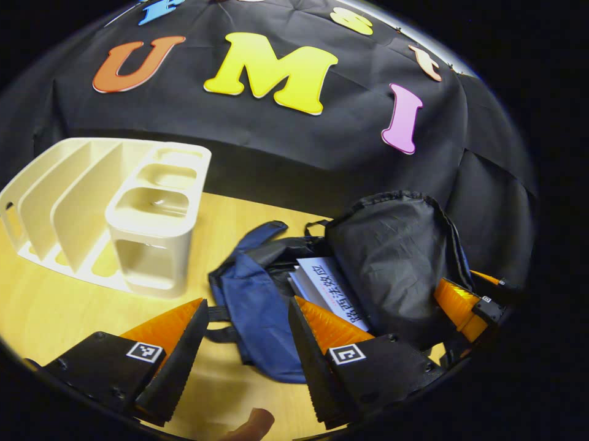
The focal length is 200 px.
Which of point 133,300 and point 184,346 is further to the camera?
point 133,300

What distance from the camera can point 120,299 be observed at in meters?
0.158

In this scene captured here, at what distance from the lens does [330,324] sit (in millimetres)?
102

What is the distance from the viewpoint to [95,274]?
0.159m

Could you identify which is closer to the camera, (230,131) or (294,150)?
(230,131)

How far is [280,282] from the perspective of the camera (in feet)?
0.998

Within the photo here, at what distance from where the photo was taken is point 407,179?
592 mm

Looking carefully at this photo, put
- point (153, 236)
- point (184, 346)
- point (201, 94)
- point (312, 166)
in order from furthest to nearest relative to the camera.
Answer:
point (312, 166) > point (201, 94) > point (153, 236) > point (184, 346)

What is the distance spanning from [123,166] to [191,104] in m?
0.273

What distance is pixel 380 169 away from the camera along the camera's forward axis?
59.1 cm

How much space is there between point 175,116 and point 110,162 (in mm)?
254

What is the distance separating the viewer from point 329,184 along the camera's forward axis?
60.4 cm

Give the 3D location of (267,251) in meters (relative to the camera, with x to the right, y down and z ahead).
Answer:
(-0.044, 0.060, 0.324)

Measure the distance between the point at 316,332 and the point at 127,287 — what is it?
0.845 feet

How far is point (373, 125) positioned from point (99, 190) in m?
0.698

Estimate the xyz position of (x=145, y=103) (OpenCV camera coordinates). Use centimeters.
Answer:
(-37.5, -37.7, 31.5)

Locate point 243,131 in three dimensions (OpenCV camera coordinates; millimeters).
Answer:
(-125, -271, 458)

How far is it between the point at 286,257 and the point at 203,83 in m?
0.534

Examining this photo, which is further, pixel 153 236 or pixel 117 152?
pixel 117 152

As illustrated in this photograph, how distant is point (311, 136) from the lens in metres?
0.508

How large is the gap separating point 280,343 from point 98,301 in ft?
0.826

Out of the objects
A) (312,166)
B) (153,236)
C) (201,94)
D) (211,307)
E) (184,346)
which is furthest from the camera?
(312,166)

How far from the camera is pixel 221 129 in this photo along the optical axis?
1.424 ft
